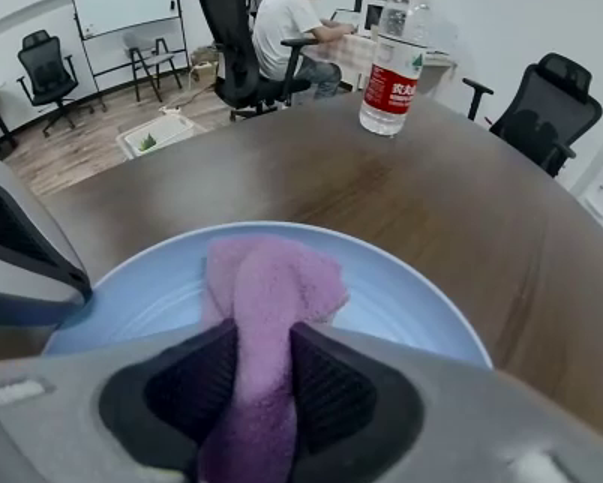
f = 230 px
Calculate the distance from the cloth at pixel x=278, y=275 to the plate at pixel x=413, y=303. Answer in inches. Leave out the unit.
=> 3.4
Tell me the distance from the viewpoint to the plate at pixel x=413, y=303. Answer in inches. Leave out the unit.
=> 5.3
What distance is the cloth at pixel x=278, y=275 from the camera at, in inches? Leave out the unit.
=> 4.4
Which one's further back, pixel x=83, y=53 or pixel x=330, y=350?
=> pixel x=83, y=53
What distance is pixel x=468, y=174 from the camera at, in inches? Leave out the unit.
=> 11.0
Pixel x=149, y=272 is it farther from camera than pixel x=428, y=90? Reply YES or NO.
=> NO
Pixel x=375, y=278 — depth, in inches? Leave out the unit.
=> 5.6
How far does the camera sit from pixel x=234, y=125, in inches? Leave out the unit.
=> 10.9
